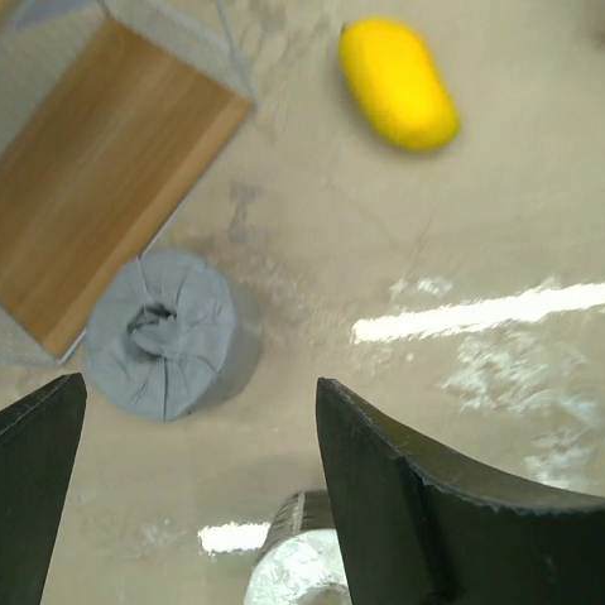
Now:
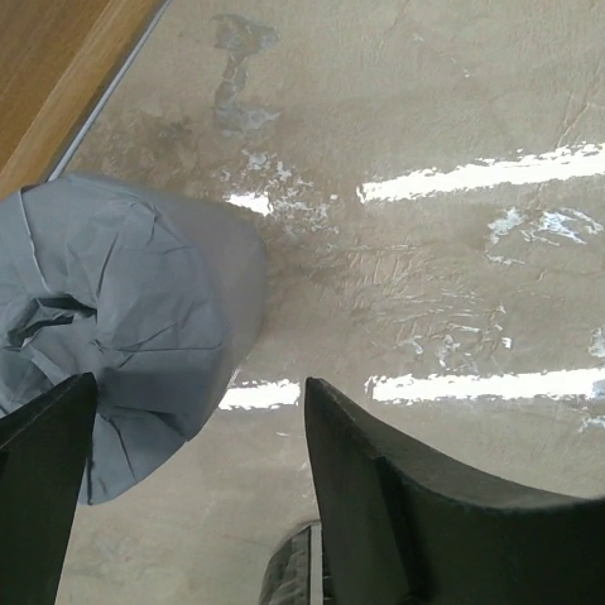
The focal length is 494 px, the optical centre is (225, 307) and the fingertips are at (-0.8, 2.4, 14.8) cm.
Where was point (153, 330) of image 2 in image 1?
[203, 315]
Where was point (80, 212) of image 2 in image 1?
[169, 264]
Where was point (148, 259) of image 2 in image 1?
[202, 283]
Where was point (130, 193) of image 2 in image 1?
[194, 255]
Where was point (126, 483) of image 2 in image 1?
[184, 402]
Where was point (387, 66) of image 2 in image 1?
[324, 207]
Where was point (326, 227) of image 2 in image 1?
[296, 295]
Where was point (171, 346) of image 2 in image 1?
[211, 323]
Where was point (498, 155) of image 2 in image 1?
[389, 251]
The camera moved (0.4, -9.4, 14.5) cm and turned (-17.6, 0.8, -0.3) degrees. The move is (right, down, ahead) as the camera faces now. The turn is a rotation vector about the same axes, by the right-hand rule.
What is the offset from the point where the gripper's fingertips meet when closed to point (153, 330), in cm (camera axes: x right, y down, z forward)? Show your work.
Same point in image 1: (203, 315)
Lens distortion: small
With the camera's turn undone = (203, 315) rotated by (17.6, -0.8, 0.3) degrees = (195, 159)
Shift in y = 159 - 330 = -171 px
Pixels from centre = 159 - 307 = -148 px
Depth = (focal length × move down - pixels from centre × move ahead) / shift = (494 × (-9.4) - (-148) × 14.5) / (-171) = (-4643.6 - (-2146)) / (-171) = -2497.6 / (-171) = 14.6 cm
Right of the camera = (x - centre x) × depth / focal length = (153 - 225) × 14.6 / 494 = -2.1 cm
Down from the camera = (y - centre y) × depth / focal length = (330 - 307) × 14.6 / 494 = 0.7 cm
From the fingertips = (right, down, depth) - fingertips = (-2.1, 0.7, 14.6) - (-0.8, 2.4, 14.8) = (-1.3, -1.7, -0.2) cm
Would closing now pinch that exact spot? maybe
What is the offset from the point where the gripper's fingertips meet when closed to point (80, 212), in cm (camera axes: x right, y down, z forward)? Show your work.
Same point in image 1: (169, 264)
Lens distortion: small
With the camera's turn undone = (169, 264) rotated by (17.6, -0.8, 0.3) degrees = (158, 101)
Shift in y = 101 - 212 = -111 px
Pixels from centre = 101 - 307 = -206 px
Depth = (focal length × move down - pixels from centre × move ahead) / shift = (494 × (-9.4) - (-206) × 14.5) / (-111) = (-4643.6 - (-2987)) / (-111) = -1656.6 / (-111) = 14.9 cm
Right of the camera = (x - centre x) × depth / focal length = (80 - 225) × 14.9 / 494 = -4.4 cm
Down from the camera = (y - centre y) × depth / focal length = (212 - 307) × 14.9 / 494 = -2.9 cm
From the fingertips = (right, down, depth) - fingertips = (-4.4, -2.9, 14.9) - (-0.8, 2.4, 14.8) = (-3.6, -5.3, 0.1) cm
Would closing now pinch that exact spot? no
